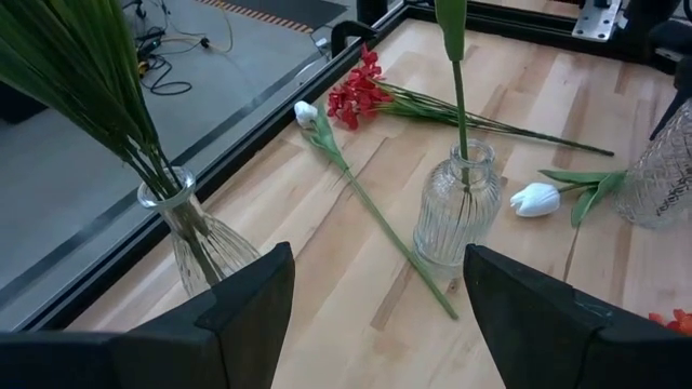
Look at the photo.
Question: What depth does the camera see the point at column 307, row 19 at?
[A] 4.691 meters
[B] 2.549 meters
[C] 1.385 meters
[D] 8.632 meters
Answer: [B] 2.549 meters

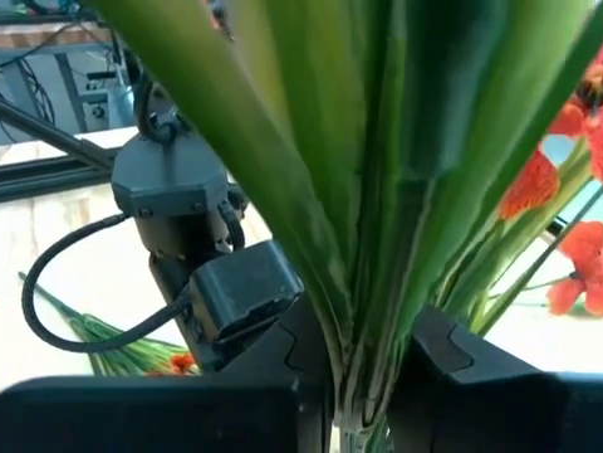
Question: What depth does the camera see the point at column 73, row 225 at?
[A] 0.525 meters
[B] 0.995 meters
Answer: [A] 0.525 meters

